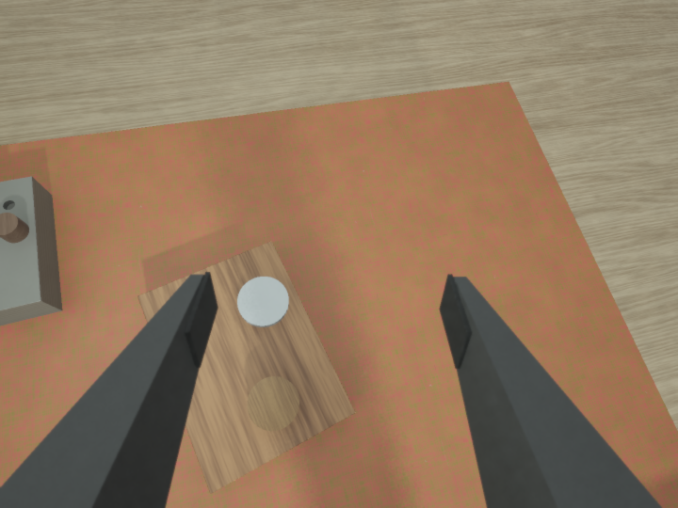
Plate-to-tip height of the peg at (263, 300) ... 0.9 cm
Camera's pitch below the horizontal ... 68°
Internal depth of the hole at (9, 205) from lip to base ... 0.7 cm
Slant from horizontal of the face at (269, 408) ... 0°
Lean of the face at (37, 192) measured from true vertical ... 1°
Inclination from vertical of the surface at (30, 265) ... 90°
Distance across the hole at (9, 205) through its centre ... 1.2 cm
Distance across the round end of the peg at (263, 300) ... 5.4 cm
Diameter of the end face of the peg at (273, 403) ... 4.9 cm
